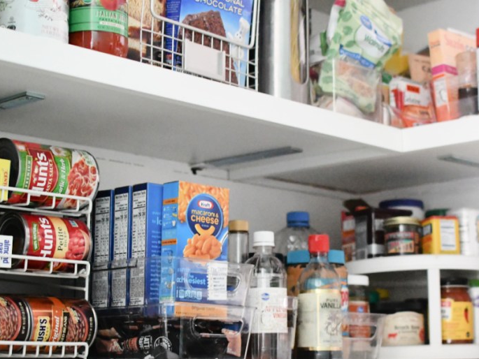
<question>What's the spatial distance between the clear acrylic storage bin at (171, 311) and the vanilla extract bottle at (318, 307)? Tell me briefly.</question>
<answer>I'd say 0.9 feet.</answer>
